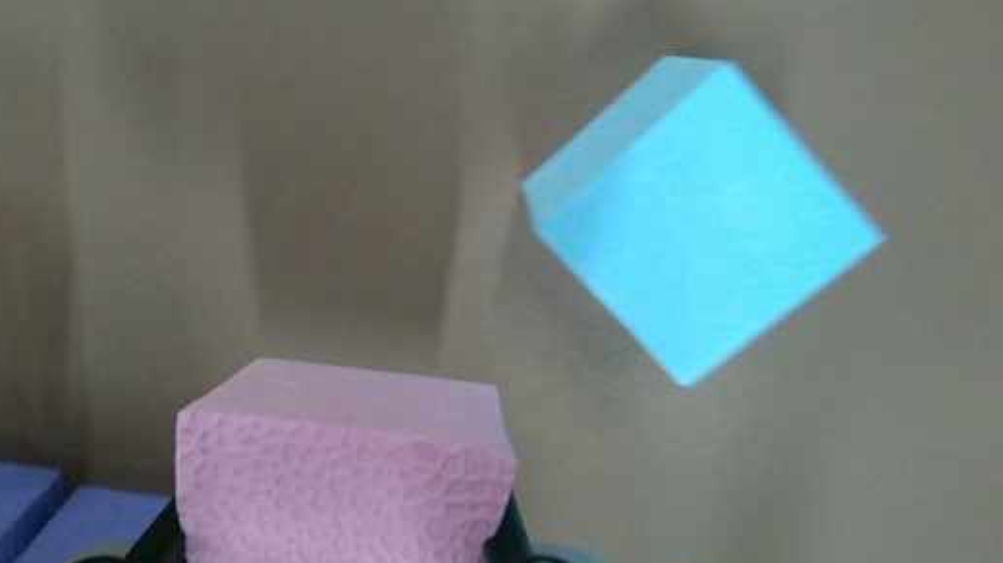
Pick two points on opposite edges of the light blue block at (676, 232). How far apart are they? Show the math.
Real size: about 5.9 cm
Endpoints: (600, 298), (793, 132)
Apparent size = sqrt((793 - 600)^2 + (298 - 132)^2) = 255 px
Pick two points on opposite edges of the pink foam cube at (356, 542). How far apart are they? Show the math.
Real size: about 5.0 cm
Endpoints: (184, 529), (480, 553)
Apparent size = sqrt((480 - 184)^2 + (553 - 529)^2) = 297 px
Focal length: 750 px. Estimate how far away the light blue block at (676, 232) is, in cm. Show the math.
Distance from the camera = focal length * real size / apparent size = 750 * 5.9 / 255 = 17.4 cm
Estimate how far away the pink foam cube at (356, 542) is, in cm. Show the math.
Distance from the camera = focal length * real size / apparent size = 750 * 5.0 / 297 = 12.6 cm
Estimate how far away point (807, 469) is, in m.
0.26
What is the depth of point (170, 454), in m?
0.29
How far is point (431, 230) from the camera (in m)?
0.25
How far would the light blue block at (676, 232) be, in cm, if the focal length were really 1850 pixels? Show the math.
Distance from the camera = focal length * real size / apparent size = 1850 * 5.9 / 255 = 42.8 cm
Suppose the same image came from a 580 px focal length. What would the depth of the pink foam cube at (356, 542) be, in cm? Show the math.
Distance from the camera = focal length * real size / apparent size = 580 * 5.0 / 297 = 9.8 cm
